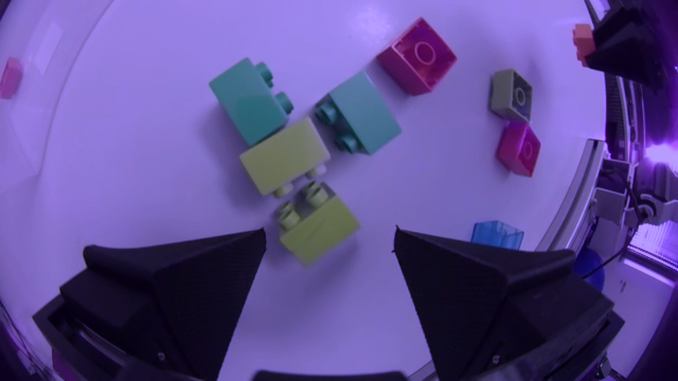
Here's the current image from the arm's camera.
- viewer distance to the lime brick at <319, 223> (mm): 108
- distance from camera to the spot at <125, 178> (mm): 103
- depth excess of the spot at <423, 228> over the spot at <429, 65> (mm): 33
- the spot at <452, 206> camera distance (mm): 149
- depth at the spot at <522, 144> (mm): 135
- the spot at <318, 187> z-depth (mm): 110
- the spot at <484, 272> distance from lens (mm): 46
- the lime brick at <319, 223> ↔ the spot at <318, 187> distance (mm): 17
